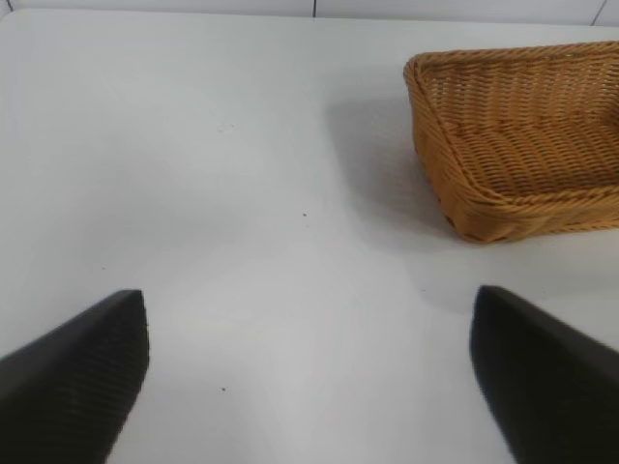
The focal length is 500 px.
the basket at pixel <455, 193> distance to camera: 39 cm
point-to-point distance pixel <332, 254>–the basket at pixel <455, 193>: 12 cm
more distant: pixel <465, 336> or pixel <215, 68>: pixel <215, 68>
farthest of pixel <332, 254> and pixel <257, 64>: pixel <257, 64>
pixel <164, 167> distance from viewpoint: 49 cm
pixel <381, 242> distance from viewpoint: 45 cm
